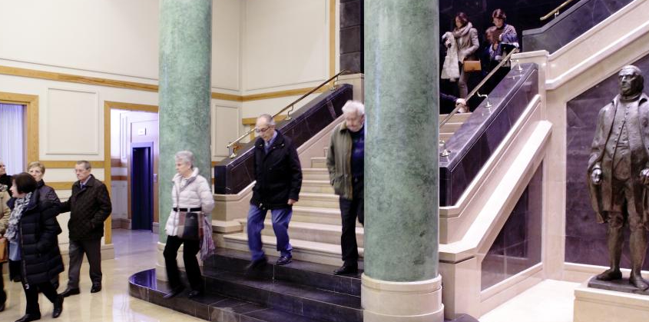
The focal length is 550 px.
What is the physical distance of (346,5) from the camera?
385 inches

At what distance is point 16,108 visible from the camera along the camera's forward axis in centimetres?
792

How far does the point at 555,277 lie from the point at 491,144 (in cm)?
223

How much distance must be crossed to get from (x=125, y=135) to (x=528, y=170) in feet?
29.2

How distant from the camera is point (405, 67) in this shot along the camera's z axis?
420 centimetres

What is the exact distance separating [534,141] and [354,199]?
274 centimetres

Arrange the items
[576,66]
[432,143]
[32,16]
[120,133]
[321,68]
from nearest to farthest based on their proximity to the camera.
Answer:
[432,143], [576,66], [32,16], [321,68], [120,133]

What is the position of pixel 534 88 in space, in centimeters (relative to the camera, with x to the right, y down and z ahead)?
(259, -89, 671)

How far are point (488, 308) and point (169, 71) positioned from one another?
427cm

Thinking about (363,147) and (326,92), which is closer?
(363,147)

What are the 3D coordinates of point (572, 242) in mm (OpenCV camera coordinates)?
(3062, 1005, 6696)

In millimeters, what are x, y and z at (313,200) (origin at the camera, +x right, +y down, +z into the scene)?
(-139, 510, 7125)

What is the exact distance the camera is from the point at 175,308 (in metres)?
5.62

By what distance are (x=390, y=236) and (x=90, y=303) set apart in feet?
11.7

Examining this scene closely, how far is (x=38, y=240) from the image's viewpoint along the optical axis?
16.3ft

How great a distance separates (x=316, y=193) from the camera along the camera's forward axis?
7429 millimetres

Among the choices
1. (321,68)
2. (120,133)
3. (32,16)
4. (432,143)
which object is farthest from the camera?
(120,133)

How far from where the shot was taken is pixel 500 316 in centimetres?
526

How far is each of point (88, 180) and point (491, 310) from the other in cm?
466

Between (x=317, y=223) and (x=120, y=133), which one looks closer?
(x=317, y=223)

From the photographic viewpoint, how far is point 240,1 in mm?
11302

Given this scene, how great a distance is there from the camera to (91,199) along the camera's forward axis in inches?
250

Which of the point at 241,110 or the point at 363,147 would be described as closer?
the point at 363,147
